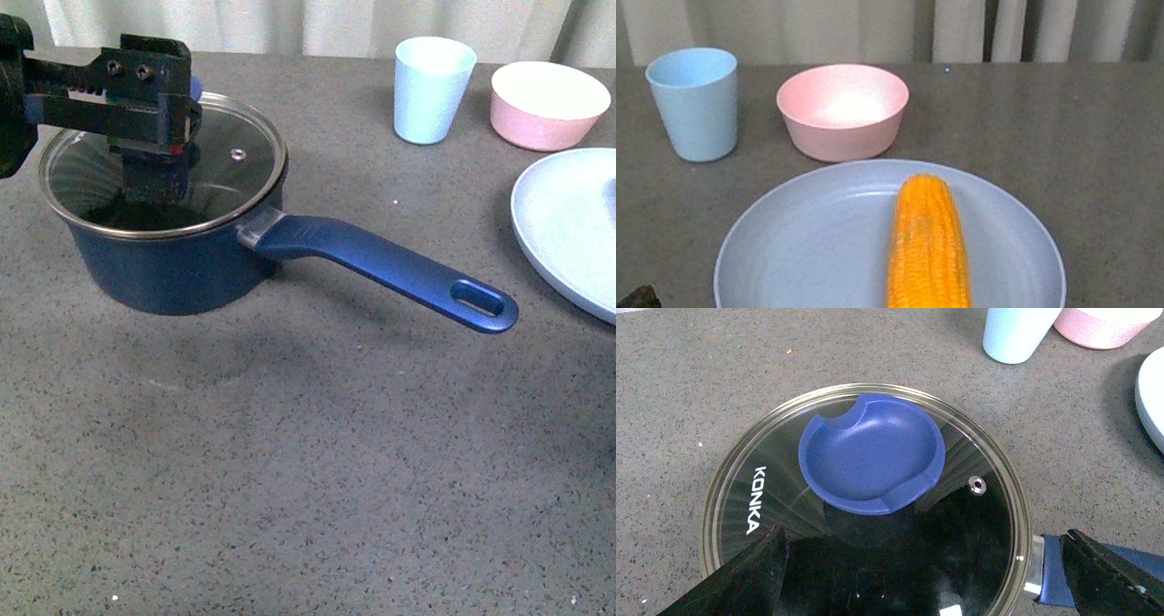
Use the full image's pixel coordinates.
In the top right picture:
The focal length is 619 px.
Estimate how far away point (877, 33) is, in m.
0.70
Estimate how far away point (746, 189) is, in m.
0.51
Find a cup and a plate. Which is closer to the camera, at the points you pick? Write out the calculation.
Cup: at (695, 102), depth ≈ 50.5 cm
Plate: at (800, 295), depth ≈ 40.6 cm
Compare the depths: 40.6 < 50.5
Closer to the camera: plate
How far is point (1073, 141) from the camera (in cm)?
57.2
